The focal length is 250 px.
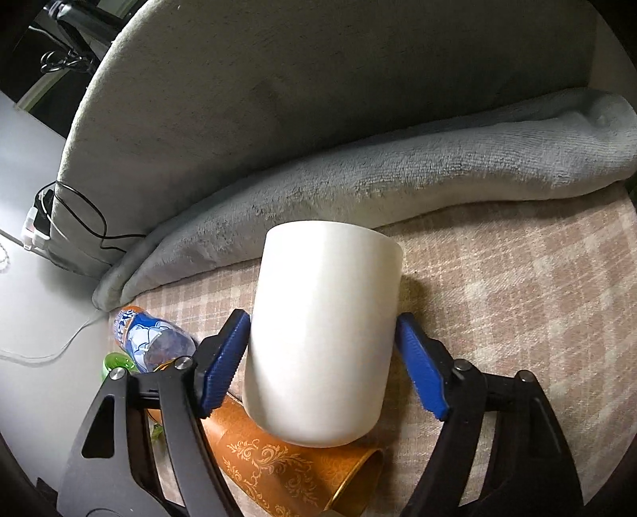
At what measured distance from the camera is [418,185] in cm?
11.4

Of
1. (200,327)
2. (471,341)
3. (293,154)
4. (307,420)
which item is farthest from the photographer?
(200,327)

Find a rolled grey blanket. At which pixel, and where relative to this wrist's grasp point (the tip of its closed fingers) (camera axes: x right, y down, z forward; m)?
(398, 167), offset (0.038, -0.078, -0.016)

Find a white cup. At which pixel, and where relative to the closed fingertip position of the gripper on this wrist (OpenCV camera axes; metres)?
(325, 330), offset (0.001, -0.008, -0.045)

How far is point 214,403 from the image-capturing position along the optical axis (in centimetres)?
6.4

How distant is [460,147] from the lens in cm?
9.9

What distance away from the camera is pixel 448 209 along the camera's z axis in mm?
139

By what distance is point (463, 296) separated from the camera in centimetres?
12.1

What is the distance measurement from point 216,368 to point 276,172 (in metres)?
0.12

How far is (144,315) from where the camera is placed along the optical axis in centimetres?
19.7

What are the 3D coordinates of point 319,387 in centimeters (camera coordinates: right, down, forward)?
(0.0, 5.0, 7.9)

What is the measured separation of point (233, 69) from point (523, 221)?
188mm

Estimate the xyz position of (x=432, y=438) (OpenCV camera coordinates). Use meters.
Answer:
(0.064, 0.107, 0.098)

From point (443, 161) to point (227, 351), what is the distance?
127mm

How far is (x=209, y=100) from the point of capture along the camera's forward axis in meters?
0.11

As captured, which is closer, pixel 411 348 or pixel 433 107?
pixel 411 348

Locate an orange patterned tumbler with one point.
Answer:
(290, 469)

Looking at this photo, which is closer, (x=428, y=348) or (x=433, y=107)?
(x=428, y=348)

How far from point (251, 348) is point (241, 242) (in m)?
0.10

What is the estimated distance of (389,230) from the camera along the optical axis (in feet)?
0.51
